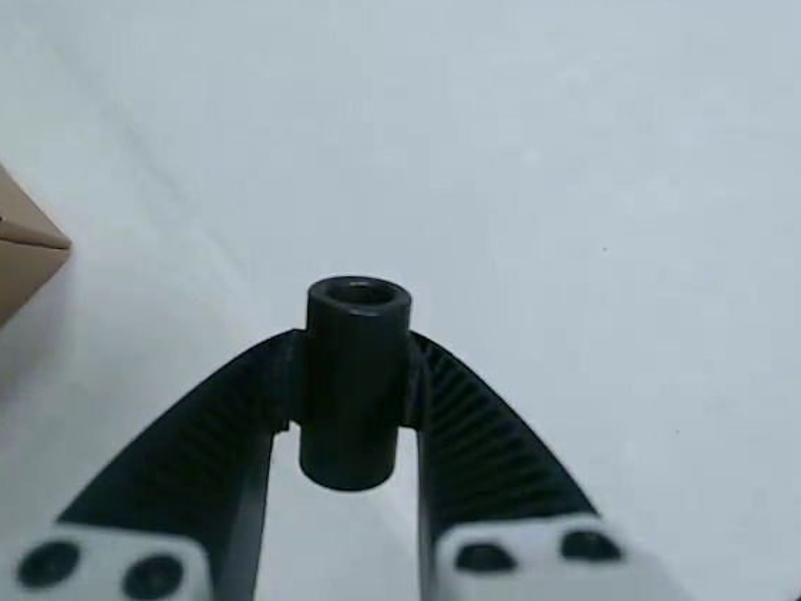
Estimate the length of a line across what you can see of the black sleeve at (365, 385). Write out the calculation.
Physical span ≈ 2.1 cm
Opposite edges: (303, 378), (406, 390)
Span in the image = √((406 − 303)² + (390 − 378)²) = 104 px
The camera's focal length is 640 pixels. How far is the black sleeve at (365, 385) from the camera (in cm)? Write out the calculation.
Depth = focal length × physical span / span in the image = 640 × 2.1 / 104 = 12.9 cm
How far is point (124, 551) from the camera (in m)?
0.074
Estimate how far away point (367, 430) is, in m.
0.128
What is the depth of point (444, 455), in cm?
9.9
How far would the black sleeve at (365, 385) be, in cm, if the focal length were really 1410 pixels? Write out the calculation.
Depth = focal length × physical span / span in the image = 1410 × 2.1 / 104 = 28.5 cm
